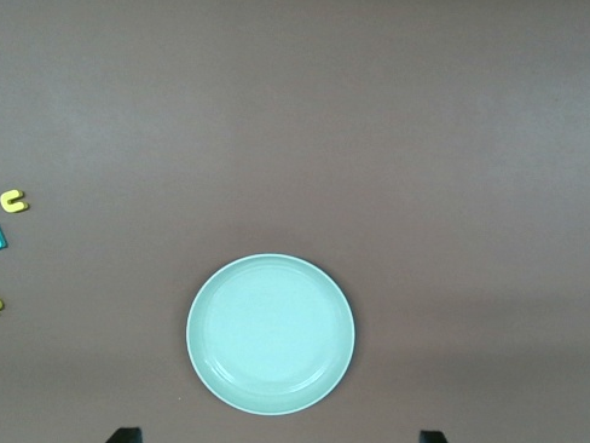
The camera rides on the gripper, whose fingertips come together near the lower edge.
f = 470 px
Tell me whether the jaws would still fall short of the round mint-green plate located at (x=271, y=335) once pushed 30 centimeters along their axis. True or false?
True
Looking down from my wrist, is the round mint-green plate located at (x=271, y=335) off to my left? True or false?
True
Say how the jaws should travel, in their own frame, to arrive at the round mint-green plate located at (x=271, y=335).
4.0 centimeters left; 6.8 centimeters down; 40.6 centimeters forward
